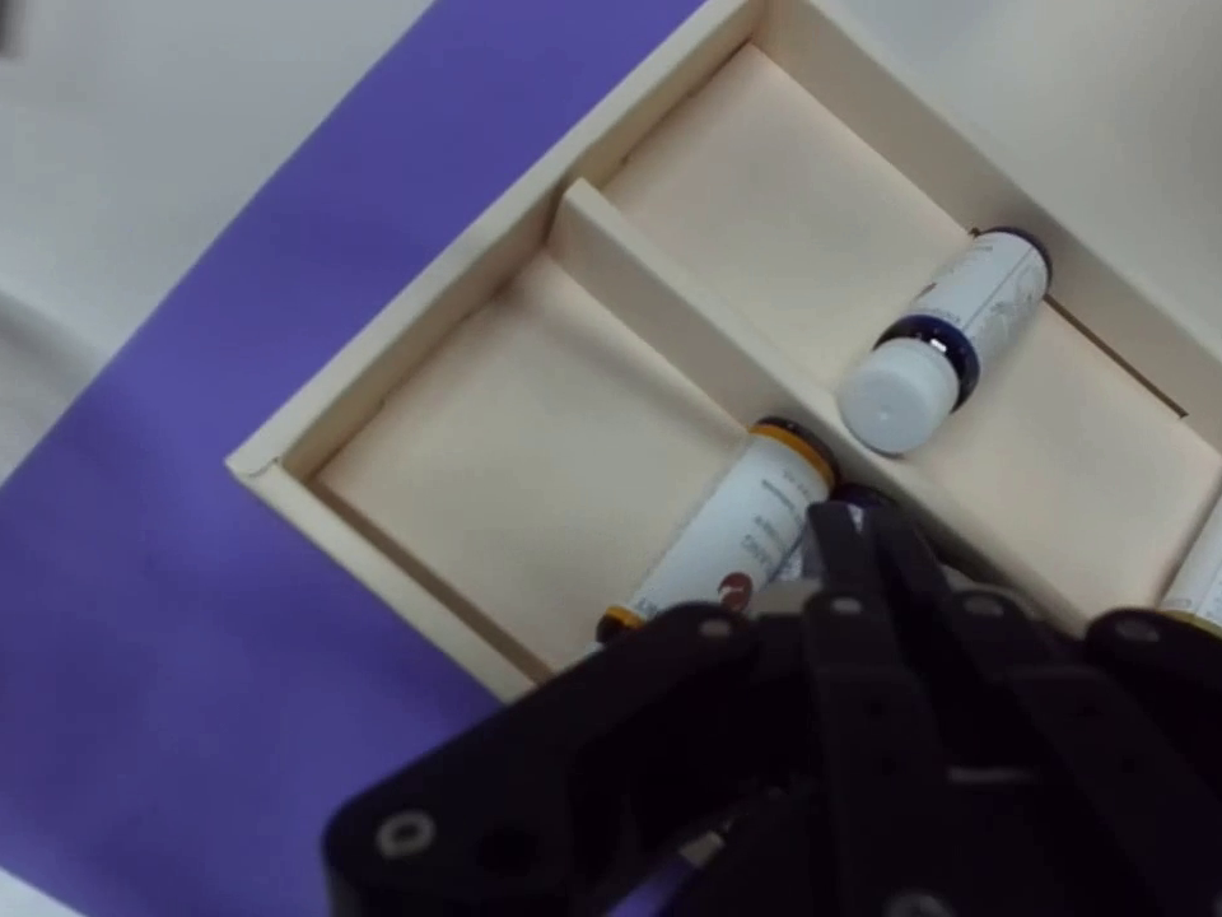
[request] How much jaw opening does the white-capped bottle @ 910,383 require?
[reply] Side to side, the width of the white-capped bottle @ 910,383 is about 0.023 m.
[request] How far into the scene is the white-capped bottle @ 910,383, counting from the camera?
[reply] From where the picture was taken, the white-capped bottle @ 910,383 is about 0.202 m away.
